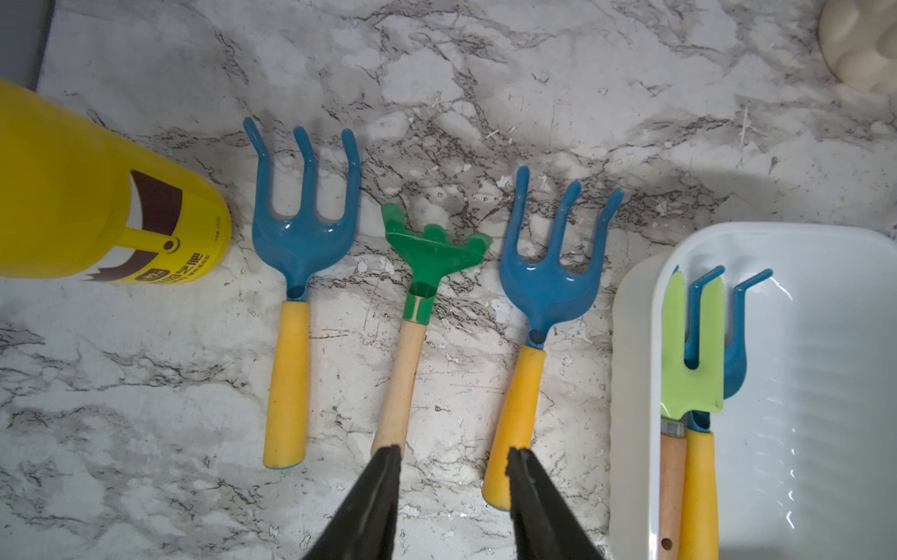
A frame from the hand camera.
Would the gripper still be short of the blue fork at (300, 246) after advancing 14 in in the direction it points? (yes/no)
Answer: no
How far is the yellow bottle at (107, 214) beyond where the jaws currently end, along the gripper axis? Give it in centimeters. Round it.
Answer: 7
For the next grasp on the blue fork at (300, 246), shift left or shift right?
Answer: left
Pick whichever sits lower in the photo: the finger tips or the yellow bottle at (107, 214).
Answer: the finger tips
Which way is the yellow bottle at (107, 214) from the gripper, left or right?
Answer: left
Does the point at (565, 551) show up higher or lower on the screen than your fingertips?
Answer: lower
